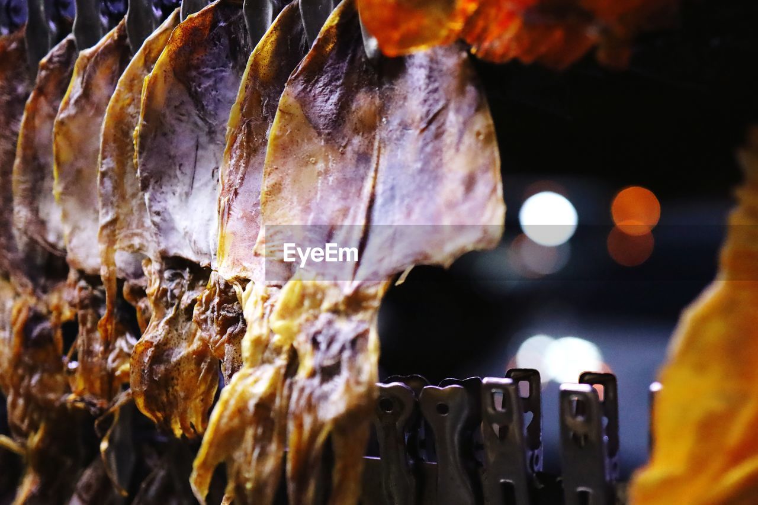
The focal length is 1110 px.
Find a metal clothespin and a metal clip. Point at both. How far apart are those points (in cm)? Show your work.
Metal clothespin: pixel (452, 440), depth ~ 40.0 cm
Metal clip: pixel (609, 415), depth ~ 38.1 cm
Offset in the image plane ~ 5.4 cm
Depth offset = 40.0 - 38.1 = 1.9 cm
Total distance = sqrt(offset in the image plane**2 + depth offset**2) = sqrt(5.4**2 + 1.9**2) = 5.7 cm
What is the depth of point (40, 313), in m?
0.545
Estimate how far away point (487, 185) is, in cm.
37.4
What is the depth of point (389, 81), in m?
0.399
